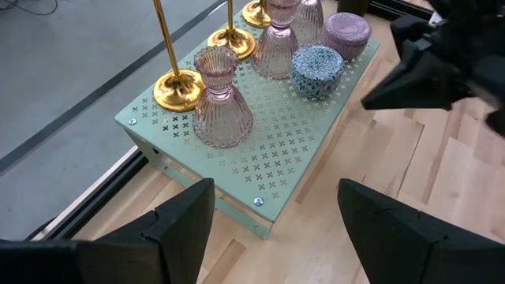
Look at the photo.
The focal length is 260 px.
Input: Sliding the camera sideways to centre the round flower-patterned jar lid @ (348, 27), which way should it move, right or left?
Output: Right.
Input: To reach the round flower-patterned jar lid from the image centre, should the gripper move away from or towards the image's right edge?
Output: Towards.
